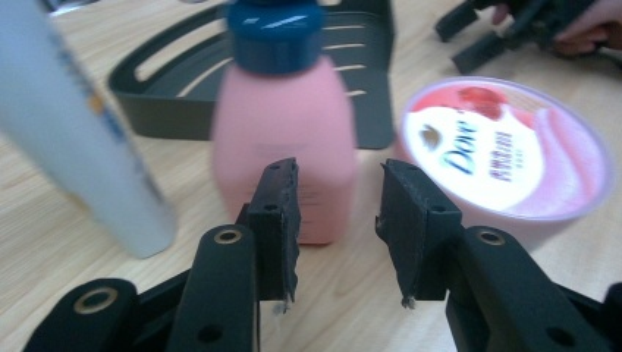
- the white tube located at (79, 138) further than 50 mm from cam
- yep
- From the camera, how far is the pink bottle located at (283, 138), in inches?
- 5.1 in
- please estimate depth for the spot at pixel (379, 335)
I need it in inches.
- 6.4 in
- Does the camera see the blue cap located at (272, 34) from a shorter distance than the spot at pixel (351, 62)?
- yep
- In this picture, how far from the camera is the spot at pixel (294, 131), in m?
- 0.129 m
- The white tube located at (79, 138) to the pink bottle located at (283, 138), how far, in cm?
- 8.1 cm
